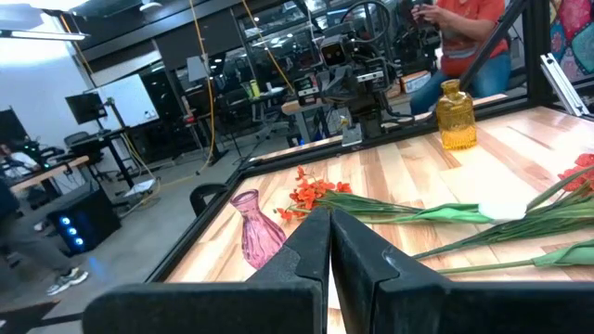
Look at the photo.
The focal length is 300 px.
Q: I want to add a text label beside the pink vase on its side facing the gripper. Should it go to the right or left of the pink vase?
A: right
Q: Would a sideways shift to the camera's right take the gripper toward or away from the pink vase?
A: away from
